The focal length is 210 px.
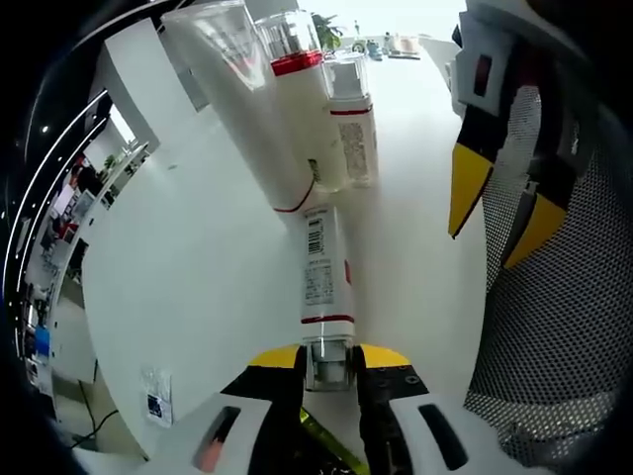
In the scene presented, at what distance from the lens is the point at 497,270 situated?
12.2cm

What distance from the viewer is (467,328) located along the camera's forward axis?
11.0 cm

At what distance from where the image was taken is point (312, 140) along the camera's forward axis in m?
0.145

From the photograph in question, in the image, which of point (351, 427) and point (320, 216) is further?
point (320, 216)

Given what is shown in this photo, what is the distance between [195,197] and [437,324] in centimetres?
33.2

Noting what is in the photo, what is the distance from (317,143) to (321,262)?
9.2 cm

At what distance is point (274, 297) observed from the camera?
153 mm

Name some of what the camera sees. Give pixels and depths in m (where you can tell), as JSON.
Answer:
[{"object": "slim clear bottle", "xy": [321, 272]}, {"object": "mesh", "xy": [554, 346]}, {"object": "white table", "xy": [188, 268], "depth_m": 0.191}, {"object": "small packet", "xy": [153, 396]}, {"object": "large white tube", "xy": [237, 99], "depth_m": 0.075}, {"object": "red-banded bottle", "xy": [302, 89], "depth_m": 0.107}]

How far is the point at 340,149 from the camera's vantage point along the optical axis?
15.1 centimetres

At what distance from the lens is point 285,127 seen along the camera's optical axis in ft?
0.364

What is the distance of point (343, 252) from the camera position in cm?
13.6

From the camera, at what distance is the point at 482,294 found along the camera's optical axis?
0.387 feet

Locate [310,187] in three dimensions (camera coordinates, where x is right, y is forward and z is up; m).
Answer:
(-0.013, 0.156, 0.048)

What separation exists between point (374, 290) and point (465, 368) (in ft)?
0.284

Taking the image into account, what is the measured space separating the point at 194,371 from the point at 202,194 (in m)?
0.237

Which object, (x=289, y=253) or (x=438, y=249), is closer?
(x=438, y=249)

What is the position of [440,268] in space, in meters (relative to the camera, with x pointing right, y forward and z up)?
(0.083, 0.136, -0.014)
